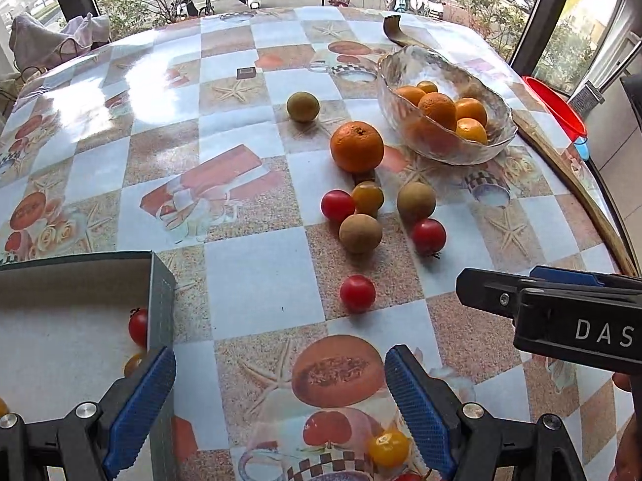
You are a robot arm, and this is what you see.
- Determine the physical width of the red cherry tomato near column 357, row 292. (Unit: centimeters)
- 1.9cm.
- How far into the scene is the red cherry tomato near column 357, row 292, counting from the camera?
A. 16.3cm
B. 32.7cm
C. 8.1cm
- A
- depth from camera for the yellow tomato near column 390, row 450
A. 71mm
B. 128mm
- B
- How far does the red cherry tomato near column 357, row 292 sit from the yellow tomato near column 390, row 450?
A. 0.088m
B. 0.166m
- A
